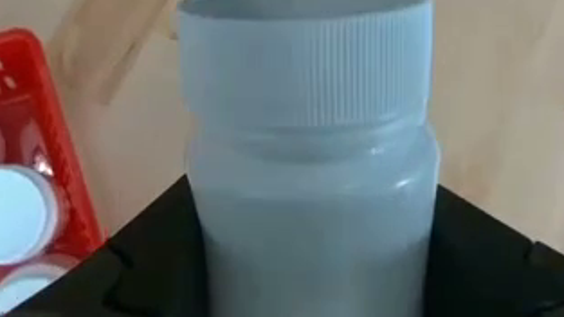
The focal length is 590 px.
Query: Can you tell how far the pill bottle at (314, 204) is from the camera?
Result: ~7.5 cm
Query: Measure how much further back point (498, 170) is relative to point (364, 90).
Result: ~27.9 cm
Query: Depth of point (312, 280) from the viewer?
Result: ~7.8 cm
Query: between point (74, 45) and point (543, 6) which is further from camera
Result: point (543, 6)
